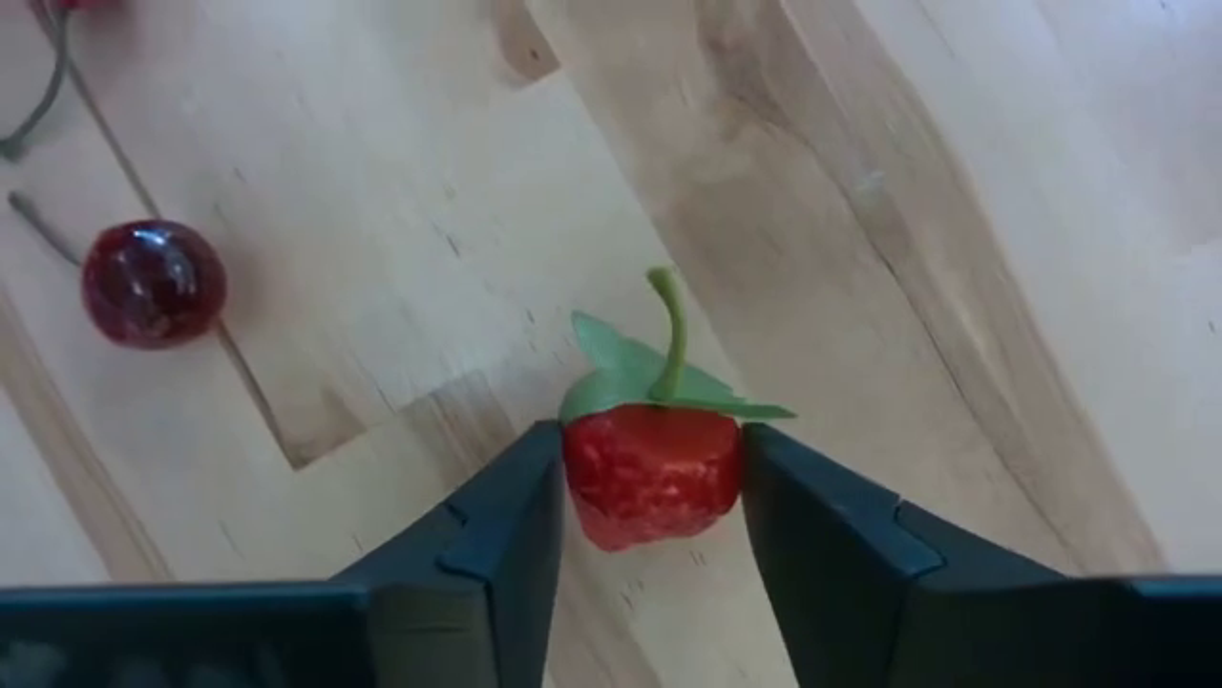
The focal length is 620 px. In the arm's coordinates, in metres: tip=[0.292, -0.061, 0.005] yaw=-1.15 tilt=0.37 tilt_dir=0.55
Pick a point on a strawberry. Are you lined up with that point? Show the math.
Strawberry: at (652, 409)
Where the gripper would land: (669, 447)
Offset right in the image: about -0.003 m
Offset up in the image: about 0.008 m
Image right, in the arm's axes = (cos(yaw), sin(yaw)) = (cos(-1.15), sin(-1.15)) = (0.408, -0.913)
Image up, in the arm's axes = (-sin(yaw), cos(yaw)) = (0.913, 0.408)
Move = offset right * image right + offset up * image up = -0.003 * (0.408, -0.913) + 0.008 * (0.913, 0.408) = (0.006, 0.006) m
New position = tip + move = (0.292, -0.061) + (0.006, 0.006) = (0.298, -0.055) m
Distance to move = sqrt(0.006^2 + 0.006^2) = 0.008 m
Lined up (within 0.02 m)? 0.008 < 0.02, so yes
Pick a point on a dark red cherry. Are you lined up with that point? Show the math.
Dark red cherry: at (155, 289)
Where the gripper would land: (669, 447)
Offset right in the image: about -0.091 m
Offset up in the image: about 0.027 m
Image right, in the arm's axes = (cos(yaw), sin(yaw)) = (cos(-1.15), sin(-1.15)) = (0.408, -0.913)
Image up, in the arm's axes = (-sin(yaw), cos(yaw)) = (0.913, 0.408)
Move = offset right * image right + offset up * image up = -0.091 * (0.408, -0.913) + 0.027 * (0.913, 0.408) = (-0.012, 0.094) m
New position = tip + move = (0.292, -0.061) + (-0.012, 0.094) = (0.280, 0.033) m
Distance to move = sqrt((-0.012)^2 + 0.094^2) = 0.095 m
Lined up (within 0.02 m)? 0.095 >= 0.02, so no
